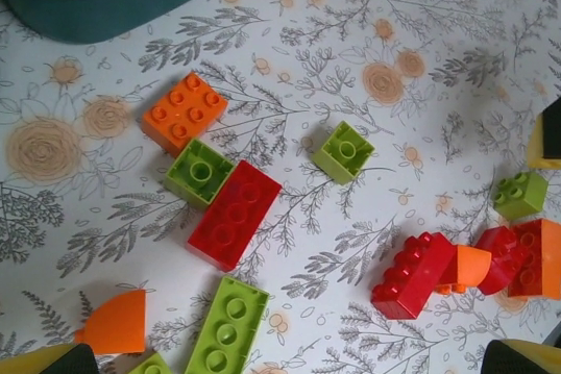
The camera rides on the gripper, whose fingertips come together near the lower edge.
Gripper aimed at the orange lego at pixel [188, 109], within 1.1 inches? No
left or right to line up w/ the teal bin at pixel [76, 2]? Left
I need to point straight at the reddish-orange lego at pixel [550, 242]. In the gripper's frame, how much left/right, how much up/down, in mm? 213 millimetres to the right and 91 millimetres down
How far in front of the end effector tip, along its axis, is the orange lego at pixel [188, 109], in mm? About 191 millimetres
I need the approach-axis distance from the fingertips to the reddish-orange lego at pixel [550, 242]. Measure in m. About 0.211 metres
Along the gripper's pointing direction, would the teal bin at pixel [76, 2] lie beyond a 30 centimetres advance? No
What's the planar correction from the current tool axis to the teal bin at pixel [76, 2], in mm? 111 millimetres to the left and 79 millimetres up
